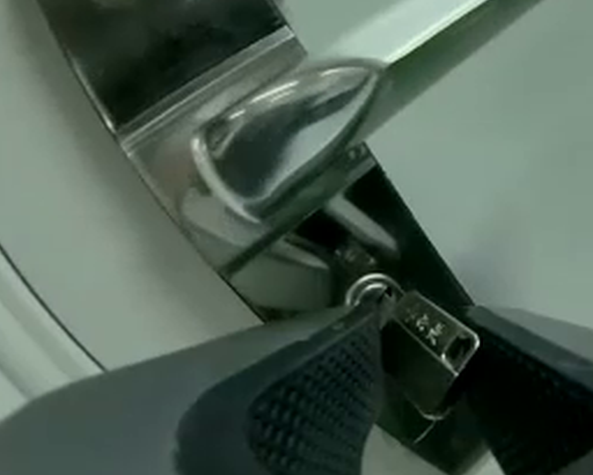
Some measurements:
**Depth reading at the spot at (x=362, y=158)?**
119 mm

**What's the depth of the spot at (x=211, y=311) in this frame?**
136 mm

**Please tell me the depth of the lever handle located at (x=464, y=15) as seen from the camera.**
58 mm

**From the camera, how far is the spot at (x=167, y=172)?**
112 mm

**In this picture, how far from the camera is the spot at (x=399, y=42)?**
58 mm

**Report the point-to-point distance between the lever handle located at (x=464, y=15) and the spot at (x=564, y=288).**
191 mm

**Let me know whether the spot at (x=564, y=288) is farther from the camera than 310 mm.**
no

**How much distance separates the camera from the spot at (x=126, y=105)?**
106 mm

